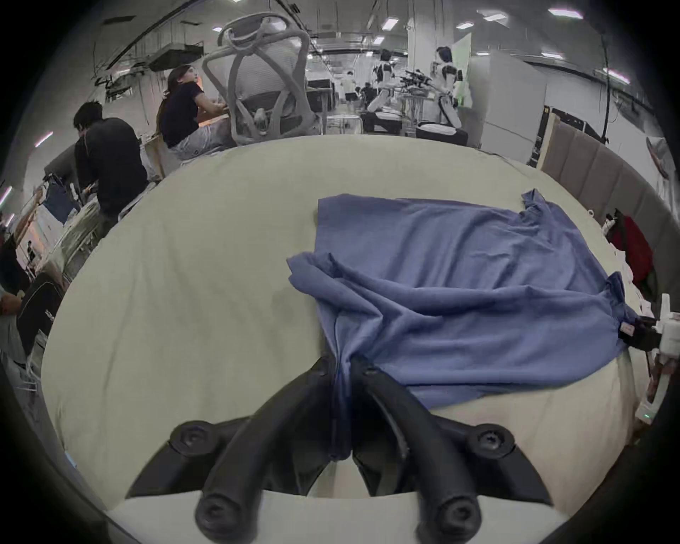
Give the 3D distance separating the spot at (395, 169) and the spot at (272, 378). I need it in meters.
approximately 0.468 m
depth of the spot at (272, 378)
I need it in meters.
approximately 0.145 m
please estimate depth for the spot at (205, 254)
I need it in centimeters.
approximately 25.0 cm
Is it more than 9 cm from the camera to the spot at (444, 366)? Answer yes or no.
yes
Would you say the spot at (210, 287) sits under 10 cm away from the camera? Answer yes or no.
no
